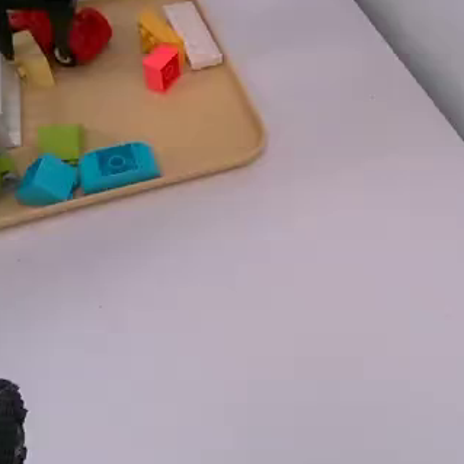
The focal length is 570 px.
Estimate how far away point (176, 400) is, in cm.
37.5
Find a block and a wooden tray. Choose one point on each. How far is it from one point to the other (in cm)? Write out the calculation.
Block: pixel (50, 182), depth: about 44.0 cm
Wooden tray: pixel (204, 128), depth: about 52.0 cm
Offset in the image plane: about 11.8 cm
Depth offset = 52.0 - 44.0 = 8.0 cm
Distance = sqrt(offset in the image plane^2 + depth offset^2) = sqrt(11.8^2 + 8.0^2) = 14.3 cm
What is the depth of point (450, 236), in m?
0.474
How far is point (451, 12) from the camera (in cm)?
55.1
